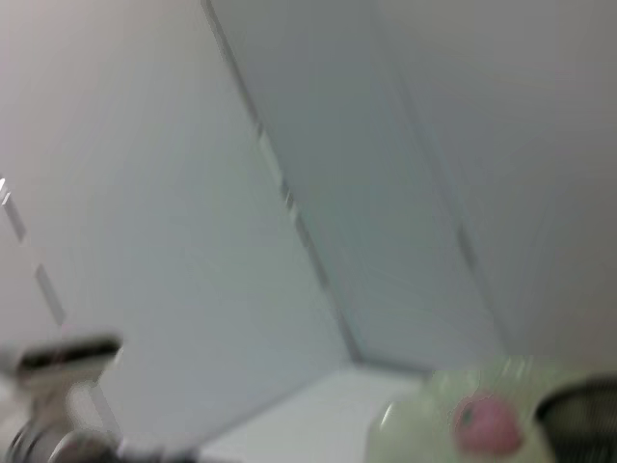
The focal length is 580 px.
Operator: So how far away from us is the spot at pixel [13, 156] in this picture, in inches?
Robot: approx. 27.7 in
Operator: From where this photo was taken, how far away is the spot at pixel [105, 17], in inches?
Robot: approx. 30.1 in
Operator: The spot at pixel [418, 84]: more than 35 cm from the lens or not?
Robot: yes
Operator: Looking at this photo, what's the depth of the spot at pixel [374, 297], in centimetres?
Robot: approx. 77.9 cm
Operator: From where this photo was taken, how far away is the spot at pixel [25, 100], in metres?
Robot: approx. 0.714 m
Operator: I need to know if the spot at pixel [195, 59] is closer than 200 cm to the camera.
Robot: yes
